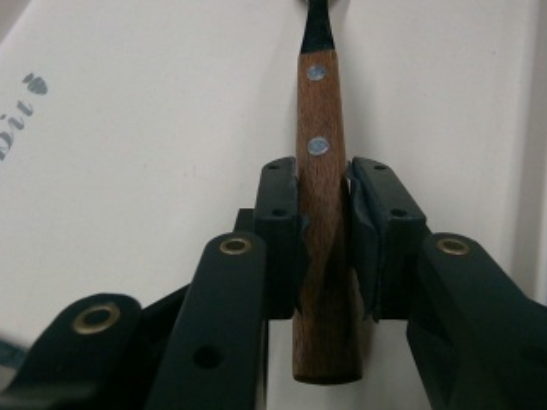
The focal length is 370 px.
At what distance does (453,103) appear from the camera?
124 mm

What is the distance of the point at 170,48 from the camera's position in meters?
0.173

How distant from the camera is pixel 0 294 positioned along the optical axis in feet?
0.471

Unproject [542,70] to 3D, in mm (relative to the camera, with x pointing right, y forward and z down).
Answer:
(90, 117, -45)

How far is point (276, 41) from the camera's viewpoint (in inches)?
6.18

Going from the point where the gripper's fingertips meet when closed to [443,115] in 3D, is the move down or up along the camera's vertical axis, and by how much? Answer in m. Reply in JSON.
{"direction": "up", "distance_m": 0.033}

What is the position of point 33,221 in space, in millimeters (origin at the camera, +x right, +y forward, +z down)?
(-95, 154, 6)

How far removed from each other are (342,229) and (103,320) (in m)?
0.058

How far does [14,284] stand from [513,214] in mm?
174

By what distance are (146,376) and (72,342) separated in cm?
1.3

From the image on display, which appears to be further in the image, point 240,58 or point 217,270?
point 240,58

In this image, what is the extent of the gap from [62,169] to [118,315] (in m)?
0.121

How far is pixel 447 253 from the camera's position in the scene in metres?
0.069

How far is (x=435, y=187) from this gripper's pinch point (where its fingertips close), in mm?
35

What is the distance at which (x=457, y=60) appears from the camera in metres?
0.130

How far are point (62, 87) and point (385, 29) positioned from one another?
0.150m

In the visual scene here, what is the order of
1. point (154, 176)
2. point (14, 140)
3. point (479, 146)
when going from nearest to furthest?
point (479, 146) → point (154, 176) → point (14, 140)

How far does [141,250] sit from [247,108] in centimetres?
6.6

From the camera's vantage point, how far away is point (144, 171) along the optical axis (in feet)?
0.487

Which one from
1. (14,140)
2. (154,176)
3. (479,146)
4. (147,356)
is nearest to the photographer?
(147,356)

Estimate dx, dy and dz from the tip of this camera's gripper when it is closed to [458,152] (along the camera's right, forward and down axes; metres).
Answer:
(0.043, 0.006, -0.019)

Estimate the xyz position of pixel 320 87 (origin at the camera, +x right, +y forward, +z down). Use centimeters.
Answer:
(1.5, 11.6, -3.7)

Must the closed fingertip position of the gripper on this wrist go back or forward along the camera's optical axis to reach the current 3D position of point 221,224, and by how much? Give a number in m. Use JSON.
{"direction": "forward", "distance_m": 0.019}

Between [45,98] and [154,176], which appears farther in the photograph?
[45,98]

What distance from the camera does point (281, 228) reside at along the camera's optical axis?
0.079m

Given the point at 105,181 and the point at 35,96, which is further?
the point at 35,96

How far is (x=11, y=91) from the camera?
191 mm
